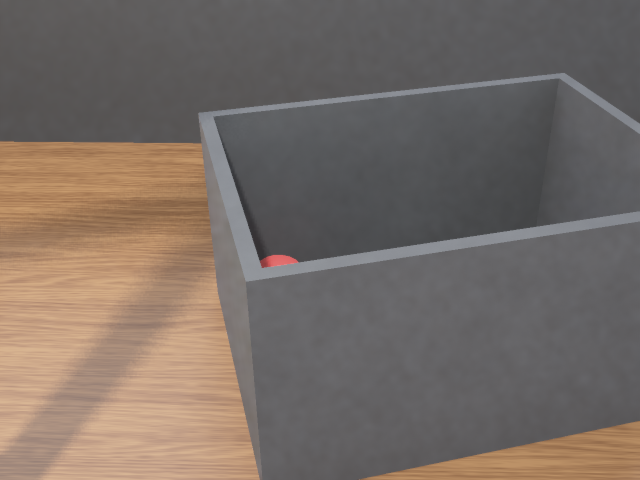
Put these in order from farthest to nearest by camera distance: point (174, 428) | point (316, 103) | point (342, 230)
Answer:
point (342, 230), point (316, 103), point (174, 428)

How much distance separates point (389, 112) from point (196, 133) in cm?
64.9

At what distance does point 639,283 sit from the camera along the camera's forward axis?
61.0 cm

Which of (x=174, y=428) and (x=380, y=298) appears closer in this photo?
(x=380, y=298)

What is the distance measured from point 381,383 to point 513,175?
0.380 meters

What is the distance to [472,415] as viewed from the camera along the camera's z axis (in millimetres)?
644

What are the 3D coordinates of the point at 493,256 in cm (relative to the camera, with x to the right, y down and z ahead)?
(12.6, 1.2, 55.9)

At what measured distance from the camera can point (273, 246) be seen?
0.853 meters

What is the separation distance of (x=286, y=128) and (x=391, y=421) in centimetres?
31.9

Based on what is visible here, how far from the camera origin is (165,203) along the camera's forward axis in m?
1.062

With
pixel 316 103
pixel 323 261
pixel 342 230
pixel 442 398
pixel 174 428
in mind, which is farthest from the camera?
pixel 342 230

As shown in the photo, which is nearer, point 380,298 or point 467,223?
point 380,298

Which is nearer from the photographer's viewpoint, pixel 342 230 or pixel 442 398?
pixel 442 398

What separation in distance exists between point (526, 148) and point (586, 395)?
0.310 metres

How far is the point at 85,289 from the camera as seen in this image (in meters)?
0.893

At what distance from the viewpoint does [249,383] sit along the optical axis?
613 mm

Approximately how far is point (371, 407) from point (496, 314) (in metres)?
0.123

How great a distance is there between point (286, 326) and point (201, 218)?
50.5 centimetres

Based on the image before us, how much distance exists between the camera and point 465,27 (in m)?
1.249

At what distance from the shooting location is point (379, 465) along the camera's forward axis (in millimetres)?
649

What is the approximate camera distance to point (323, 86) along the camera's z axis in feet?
4.320

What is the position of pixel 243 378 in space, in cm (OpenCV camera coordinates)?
(-6.7, 12.1, 67.2)

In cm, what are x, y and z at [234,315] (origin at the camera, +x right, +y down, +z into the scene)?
(-7.4, 6.6, 67.0)
